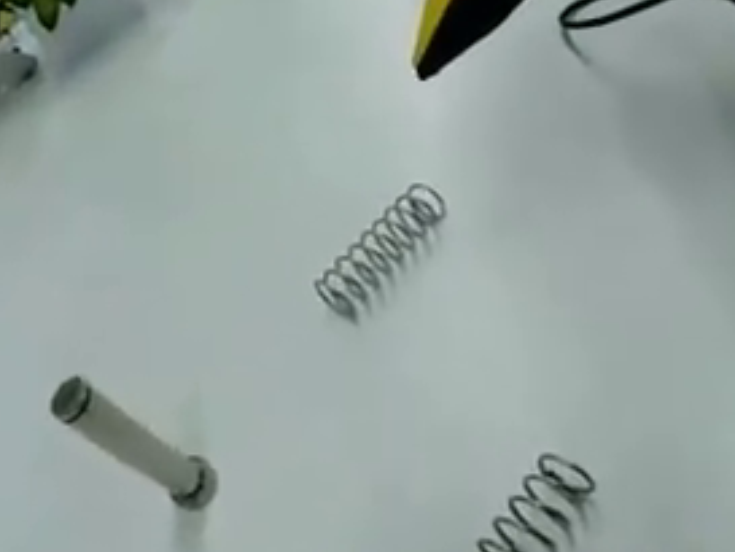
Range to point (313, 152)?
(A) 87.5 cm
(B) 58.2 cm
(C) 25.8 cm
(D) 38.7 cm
C
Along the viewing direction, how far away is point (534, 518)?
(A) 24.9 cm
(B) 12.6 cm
B
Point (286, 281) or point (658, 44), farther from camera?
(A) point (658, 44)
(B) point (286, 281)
A
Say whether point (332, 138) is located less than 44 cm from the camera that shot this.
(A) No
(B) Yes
B
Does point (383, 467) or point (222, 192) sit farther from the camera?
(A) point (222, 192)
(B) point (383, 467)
A
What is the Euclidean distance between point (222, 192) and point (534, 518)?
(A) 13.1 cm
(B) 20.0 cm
B
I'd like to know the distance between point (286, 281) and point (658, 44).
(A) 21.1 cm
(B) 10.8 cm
A
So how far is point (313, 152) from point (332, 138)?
1.1 cm
